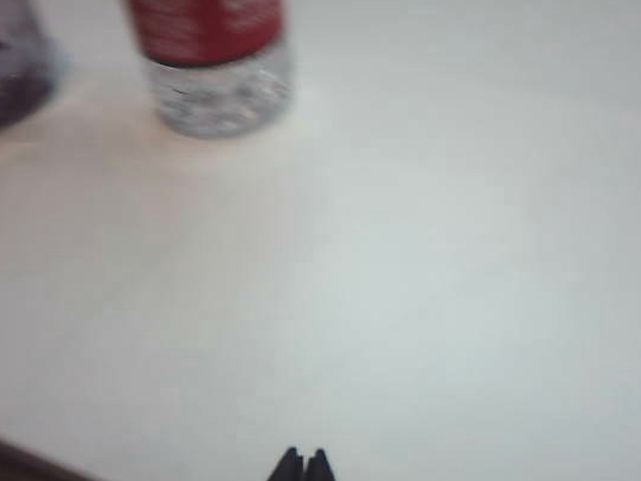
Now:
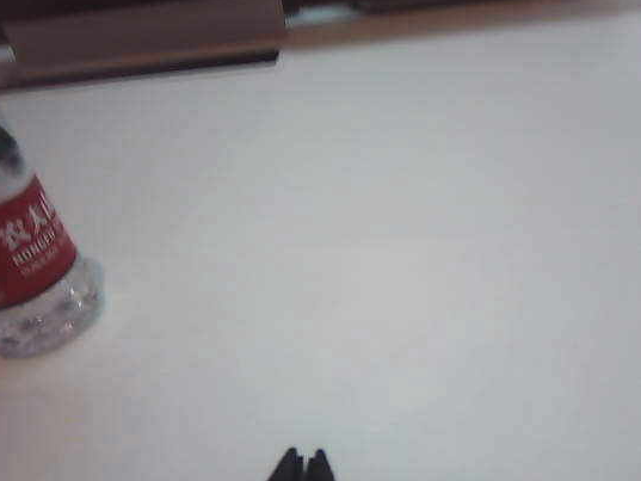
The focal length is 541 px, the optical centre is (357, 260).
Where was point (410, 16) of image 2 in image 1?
out of view
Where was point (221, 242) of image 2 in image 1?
[436, 63]
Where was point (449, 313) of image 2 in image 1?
out of view
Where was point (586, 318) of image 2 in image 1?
out of view
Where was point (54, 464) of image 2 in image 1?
[220, 277]
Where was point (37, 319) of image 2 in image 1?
[220, 93]
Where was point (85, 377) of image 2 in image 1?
[262, 183]
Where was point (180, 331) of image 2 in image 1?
[380, 161]
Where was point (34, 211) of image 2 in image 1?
out of view
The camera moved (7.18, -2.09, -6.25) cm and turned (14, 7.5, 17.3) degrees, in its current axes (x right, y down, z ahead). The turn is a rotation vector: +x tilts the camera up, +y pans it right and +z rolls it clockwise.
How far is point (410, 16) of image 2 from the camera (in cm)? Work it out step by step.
In image 1: out of view, so can't triangulate
Depth by eye ≈ 69.1 cm
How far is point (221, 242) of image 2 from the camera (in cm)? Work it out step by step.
In image 1: (436, 63)
Lens distortion: small
Corrected for the turn = (436, 63) rotated by (-14, -7.5, -17.3) degrees = (324, 199)
Parallax in x = 324 - 221 = 103 px
Pixels from centre = 324 - 357 = -33 px
Depth = (focal length × move right - pixels from centre × move ahead) / parallax = (541 × 7.18 - (-33) × (-6.25)) / 103 = (3884.38 - 206.25) / 103 = 3678.13 / 103 = 35.7 cm
